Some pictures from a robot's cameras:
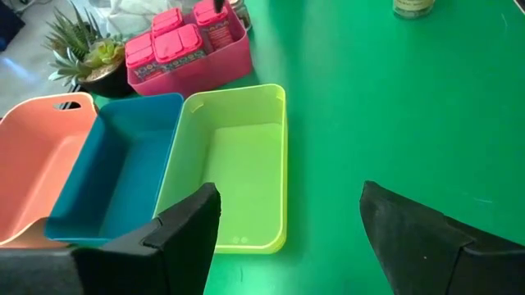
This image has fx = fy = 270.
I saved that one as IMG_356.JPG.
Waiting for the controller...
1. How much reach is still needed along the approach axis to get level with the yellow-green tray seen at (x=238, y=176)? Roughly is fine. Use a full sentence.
The fingertips would come level with the yellow-green tray seen at (x=238, y=176) after a forward move of 22 centimetres.
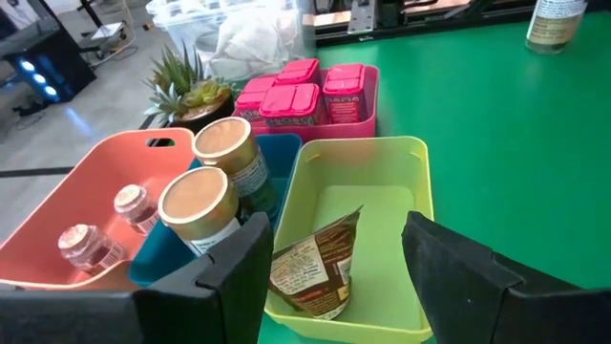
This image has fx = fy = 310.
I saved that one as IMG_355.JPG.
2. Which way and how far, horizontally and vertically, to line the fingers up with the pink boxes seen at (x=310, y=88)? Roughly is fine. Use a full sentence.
In the plane at right angles to the fingers, the tool must move to align with the pink boxes seen at (x=310, y=88) by 1 centimetre left and 3 centimetres up.
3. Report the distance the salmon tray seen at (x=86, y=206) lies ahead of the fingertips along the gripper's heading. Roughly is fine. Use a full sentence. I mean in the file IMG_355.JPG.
The gripper's remaining advance to be level with the salmon tray seen at (x=86, y=206) is 25 centimetres.
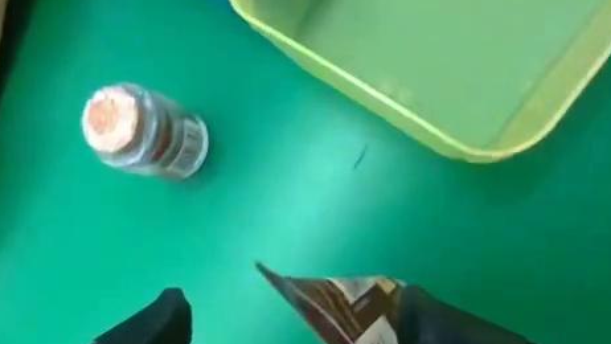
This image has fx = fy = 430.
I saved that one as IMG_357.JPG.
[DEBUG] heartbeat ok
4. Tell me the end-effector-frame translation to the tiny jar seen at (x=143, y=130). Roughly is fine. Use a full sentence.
Relative to the gripper's fingertips, the tiny jar seen at (x=143, y=130) is positioned 6 centimetres left, 3 centimetres up and 11 centimetres forward.
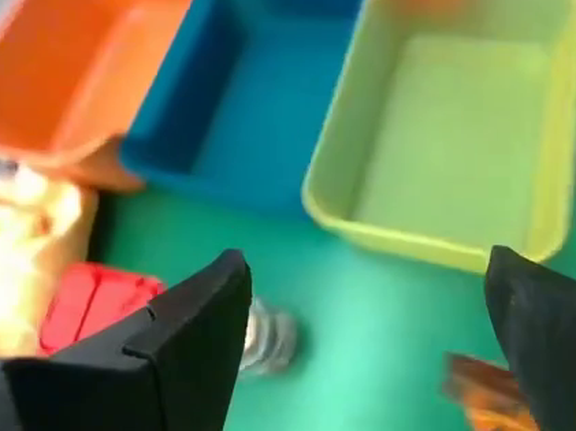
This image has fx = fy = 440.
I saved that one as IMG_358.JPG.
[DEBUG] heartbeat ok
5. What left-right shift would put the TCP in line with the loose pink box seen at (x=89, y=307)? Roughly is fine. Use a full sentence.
To be in line with the loose pink box seen at (x=89, y=307), the fingertips should slide 13 centimetres left.
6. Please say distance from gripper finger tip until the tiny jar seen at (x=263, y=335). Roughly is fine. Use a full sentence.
The straight-line distance between the gripper tips and the tiny jar seen at (x=263, y=335) is 16 centimetres.
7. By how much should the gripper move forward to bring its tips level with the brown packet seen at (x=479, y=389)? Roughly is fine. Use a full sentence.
Along the gripper's pointing direction, the brown packet seen at (x=479, y=389) lies ahead of the fingertips by 2 centimetres.
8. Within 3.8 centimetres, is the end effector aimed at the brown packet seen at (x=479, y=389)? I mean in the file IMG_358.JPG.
no
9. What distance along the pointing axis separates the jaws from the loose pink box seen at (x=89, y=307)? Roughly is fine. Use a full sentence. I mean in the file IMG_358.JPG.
Measured along the approach axis, the fingertips are short of the loose pink box seen at (x=89, y=307) by 10 centimetres.
